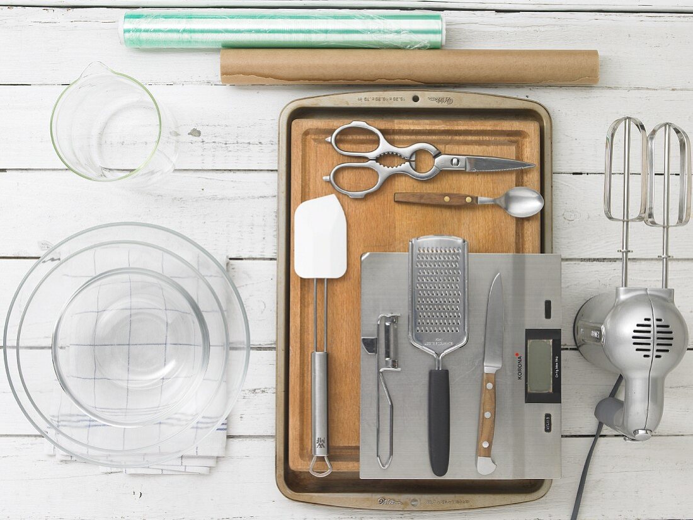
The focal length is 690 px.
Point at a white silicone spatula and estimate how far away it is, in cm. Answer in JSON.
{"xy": [317, 265], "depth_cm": 68.4}
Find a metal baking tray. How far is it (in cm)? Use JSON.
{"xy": [351, 480], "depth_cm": 70.8}
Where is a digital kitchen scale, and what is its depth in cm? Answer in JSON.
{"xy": [465, 369], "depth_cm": 66.7}
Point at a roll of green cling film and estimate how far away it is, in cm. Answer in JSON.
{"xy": [283, 29], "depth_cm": 69.0}
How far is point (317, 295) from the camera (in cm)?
69.6
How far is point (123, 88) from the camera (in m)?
0.70
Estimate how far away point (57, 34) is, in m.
0.72
